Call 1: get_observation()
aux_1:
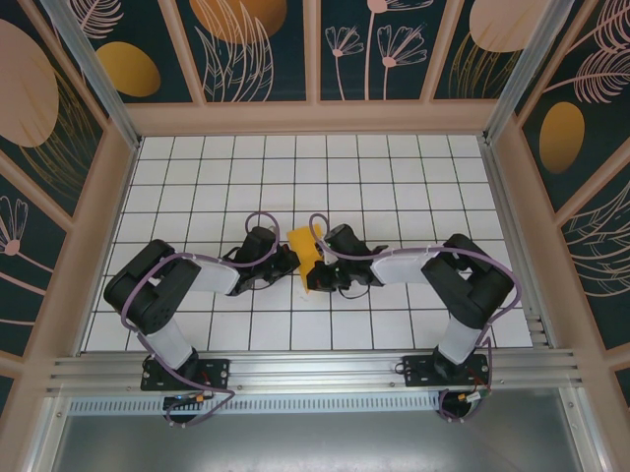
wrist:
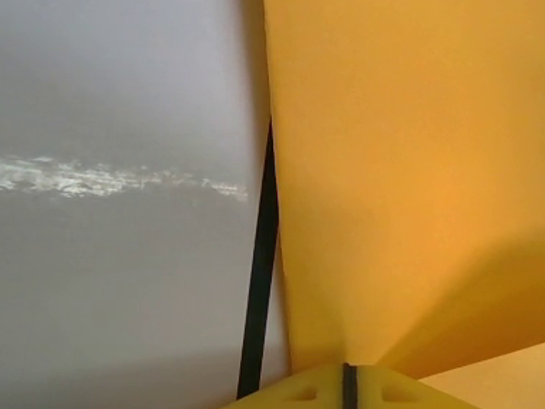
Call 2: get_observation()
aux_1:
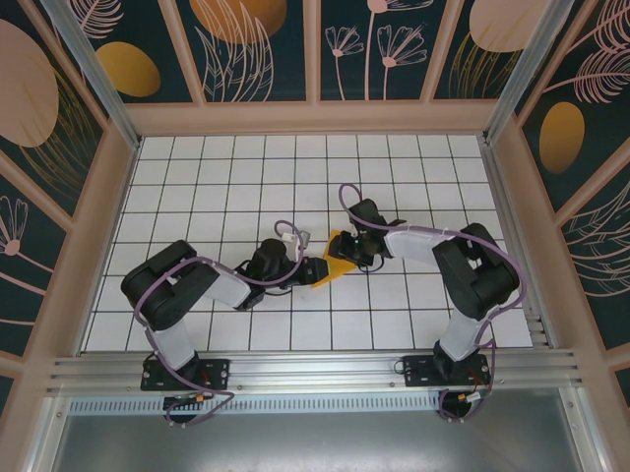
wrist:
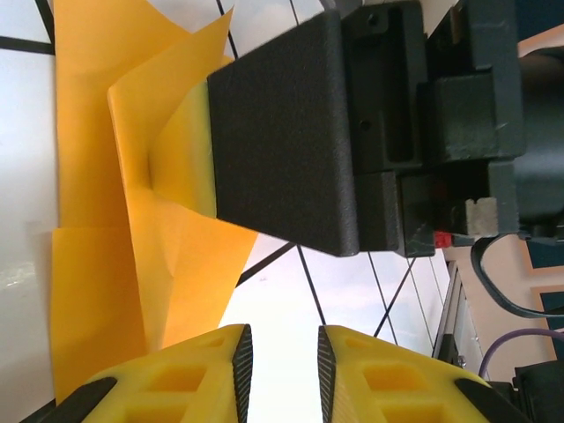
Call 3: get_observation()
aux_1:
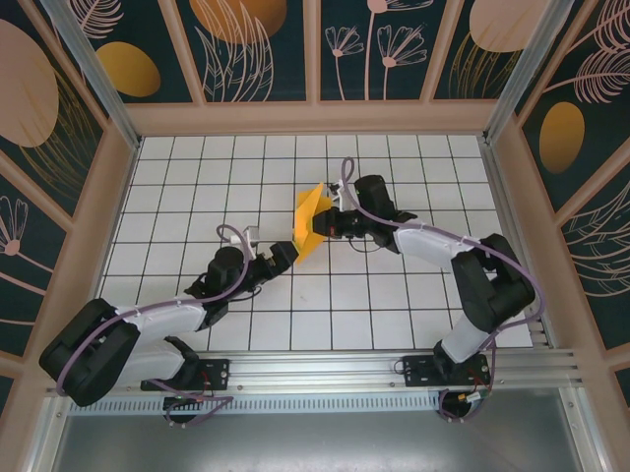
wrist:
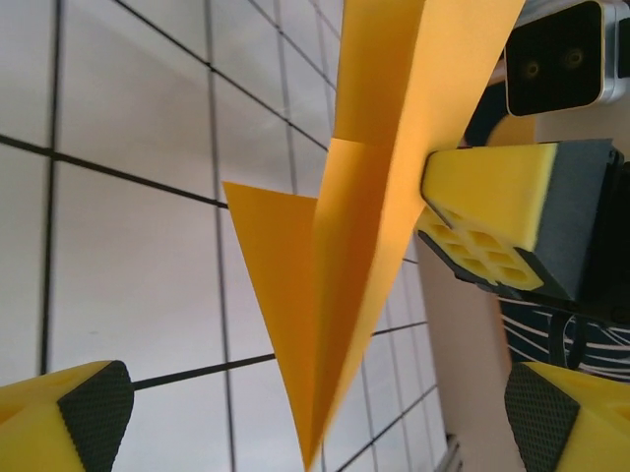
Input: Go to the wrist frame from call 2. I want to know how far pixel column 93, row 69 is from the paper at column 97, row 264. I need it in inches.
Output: 2.7
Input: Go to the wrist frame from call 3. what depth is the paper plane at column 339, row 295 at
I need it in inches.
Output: 4.2
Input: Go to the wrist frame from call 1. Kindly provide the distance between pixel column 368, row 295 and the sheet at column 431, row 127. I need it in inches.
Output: 1.3
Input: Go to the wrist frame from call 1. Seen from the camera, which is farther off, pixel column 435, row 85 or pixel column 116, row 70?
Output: pixel column 435, row 85
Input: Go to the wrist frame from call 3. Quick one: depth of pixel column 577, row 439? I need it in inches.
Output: 2.7
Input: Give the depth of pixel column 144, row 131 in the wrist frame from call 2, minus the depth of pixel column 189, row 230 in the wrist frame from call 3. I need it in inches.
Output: -3.9
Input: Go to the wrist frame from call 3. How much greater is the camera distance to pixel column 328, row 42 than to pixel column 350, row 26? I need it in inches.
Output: 15.5
